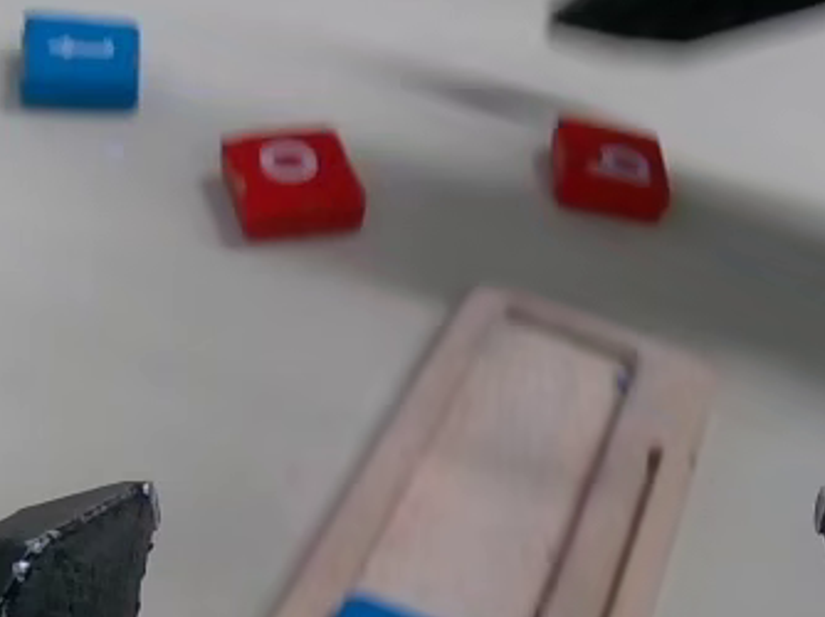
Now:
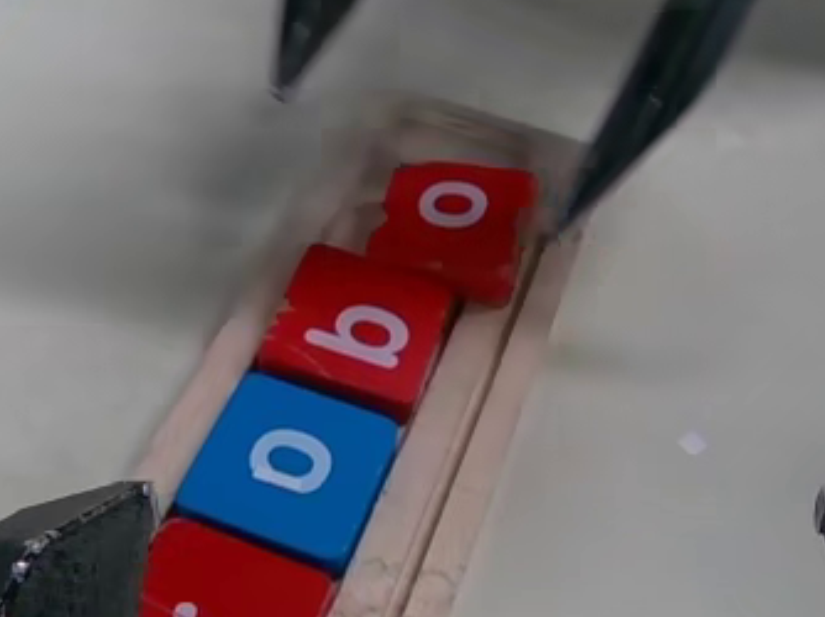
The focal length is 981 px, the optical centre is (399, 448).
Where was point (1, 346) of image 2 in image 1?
hidden
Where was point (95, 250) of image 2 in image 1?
[188, 436]
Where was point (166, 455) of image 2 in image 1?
out of view
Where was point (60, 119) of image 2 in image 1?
[158, 290]
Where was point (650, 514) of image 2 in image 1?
out of view
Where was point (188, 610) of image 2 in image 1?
out of view
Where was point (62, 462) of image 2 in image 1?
out of view
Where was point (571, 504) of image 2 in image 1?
out of view
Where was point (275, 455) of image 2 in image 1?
out of view
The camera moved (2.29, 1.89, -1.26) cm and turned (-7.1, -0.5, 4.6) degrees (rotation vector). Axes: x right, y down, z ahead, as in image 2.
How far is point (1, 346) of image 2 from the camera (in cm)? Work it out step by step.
Match in image 1: hidden, so can't triangulate
Depth by eye ≈ 19.0 cm
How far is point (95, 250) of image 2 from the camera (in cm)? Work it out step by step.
Match in image 1: (188, 436)
Lens distortion: small
With the camera's turn undone = (188, 436) rotated by (7.1, 0.5, -4.6) degrees = (190, 331)
Parallax in x = 190 − 95 = 95 px
Pixels from centre = 190 − 399 = -209 px
Depth = (focal length × move right − pixels from centre × move ahead) ÷ parallax = (981 × 2.29 − (-209) × (-1.26)) ÷ 95 = (2246.49 − 263.34) ÷ 95 = 1983.15 ÷ 95 = 20.9 cm
